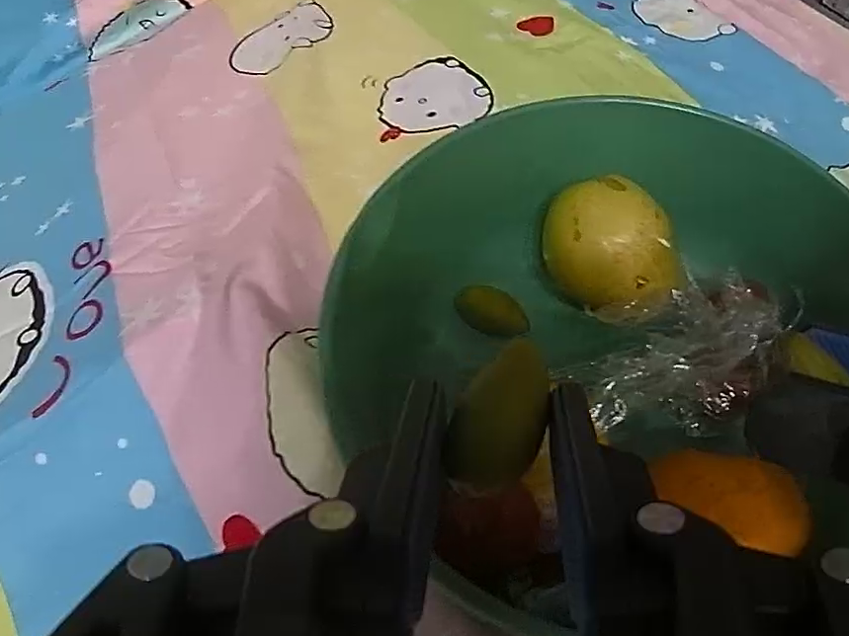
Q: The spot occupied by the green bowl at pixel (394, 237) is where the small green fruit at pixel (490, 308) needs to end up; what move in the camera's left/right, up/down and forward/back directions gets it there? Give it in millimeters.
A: left 32 mm, up 28 mm and back 37 mm
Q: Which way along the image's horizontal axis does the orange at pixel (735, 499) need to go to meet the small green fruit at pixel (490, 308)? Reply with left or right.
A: left
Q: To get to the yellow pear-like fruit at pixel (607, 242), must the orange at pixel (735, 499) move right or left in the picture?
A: left
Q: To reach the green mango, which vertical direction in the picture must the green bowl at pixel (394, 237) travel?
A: down
